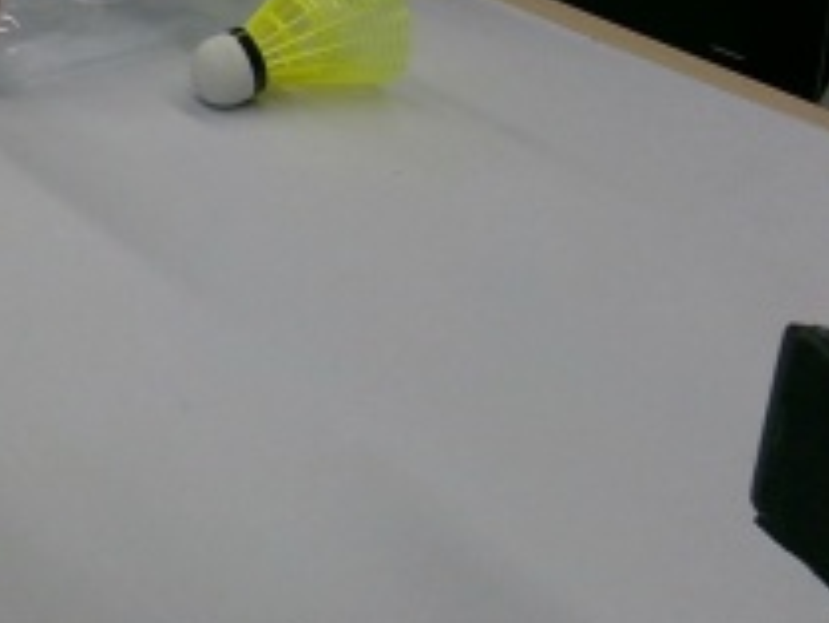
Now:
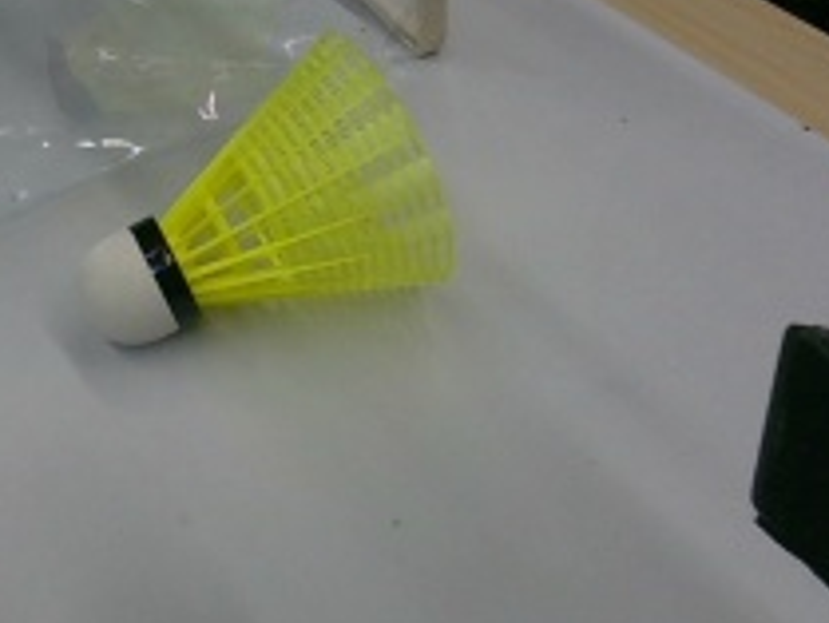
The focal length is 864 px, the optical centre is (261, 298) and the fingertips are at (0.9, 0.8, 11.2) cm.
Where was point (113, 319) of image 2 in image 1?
[217, 82]
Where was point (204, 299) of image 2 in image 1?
[270, 72]
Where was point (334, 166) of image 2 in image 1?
out of view
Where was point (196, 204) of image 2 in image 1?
[263, 15]
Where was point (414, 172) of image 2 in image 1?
out of view
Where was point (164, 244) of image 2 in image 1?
[249, 36]
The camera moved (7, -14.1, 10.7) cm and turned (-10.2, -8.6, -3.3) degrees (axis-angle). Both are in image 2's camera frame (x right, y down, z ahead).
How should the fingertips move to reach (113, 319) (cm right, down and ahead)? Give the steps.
Match in image 1: (217, 82)
Lens distortion: small
Without the rotation = (217, 82) rotated by (10.2, 8.6, 3.3) degrees = (367, -91)
Parallax in y = -91 - 319 = -410 px
Pixels from centre = -91 - 298 = -389 px
Depth = (focal length * move down - pixels from centre * move ahead) / parallax = (864 * (-14.1) - (-389) * 10.7) / (-410) = (-12182.4 - (-4162.3)) / (-410) = -8020.1 / (-410) = 19.6 cm
Right of the camera = (x - centre x) * depth / focal length = (113 - 261) * 19.6 / 864 = -3.4 cm
Down from the camera = (y - centre y) * depth / focal length = (319 - 298) * 19.6 / 864 = 0.5 cm
Offset = (right, down, depth) - fingertips = (-3.4, 0.5, 19.6) - (0.9, 0.8, 11.2) = (-4.3, -0.3, 8.4) cm
Between the fingers? no
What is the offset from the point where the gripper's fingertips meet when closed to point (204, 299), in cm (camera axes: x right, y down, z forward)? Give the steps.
Match in image 1: (270, 72)
Lens distortion: small
Without the rotation = (270, 72) rotated by (10.2, 8.6, 3.3) degrees = (425, -102)
Parallax in y = -102 - 299 = -401 px
Pixels from centre = -102 - 298 = -400 px
Depth = (focal length * move down - pixels from centre * move ahead) / parallax = (864 * (-14.1) - (-400) * 10.7) / (-401) = (-12182.4 - (-4280)) / (-401) = -7902.4 / (-401) = 19.7 cm
Right of the camera = (x - centre x) * depth / focal length = (204 - 261) * 19.7 / 864 = -1.3 cm
Down from the camera = (y - centre y) * depth / focal length = (299 - 298) * 19.7 / 864 = 0.0 cm
Offset = (right, down, depth) - fingertips = (-1.3, 0.0, 19.7) - (0.9, 0.8, 11.2) = (-2.2, -0.8, 8.5) cm
Between the fingers? no
